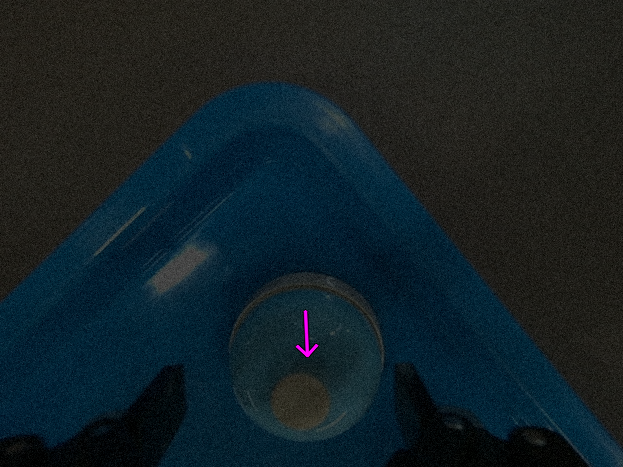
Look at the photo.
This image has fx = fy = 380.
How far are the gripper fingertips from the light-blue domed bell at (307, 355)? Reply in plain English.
The gap between the jaw tips and the light-blue domed bell at (307, 355) is about 4.1 centimeters.
